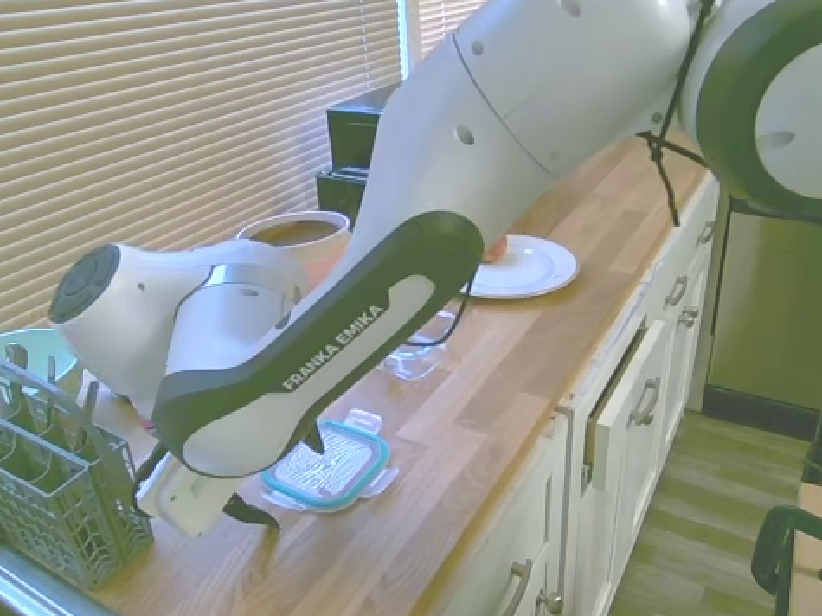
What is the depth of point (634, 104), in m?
0.37
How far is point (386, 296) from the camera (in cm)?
39.3
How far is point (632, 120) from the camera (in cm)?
38.6
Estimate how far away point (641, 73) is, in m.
0.35
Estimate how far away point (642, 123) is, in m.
0.39
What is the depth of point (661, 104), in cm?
38.0
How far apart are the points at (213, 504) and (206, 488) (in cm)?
2.1
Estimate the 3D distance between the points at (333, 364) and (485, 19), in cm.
21.7
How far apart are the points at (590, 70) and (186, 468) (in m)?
0.46
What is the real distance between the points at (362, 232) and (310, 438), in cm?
39.7
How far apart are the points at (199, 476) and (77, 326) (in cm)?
19.7
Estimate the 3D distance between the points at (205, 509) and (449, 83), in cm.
44.6
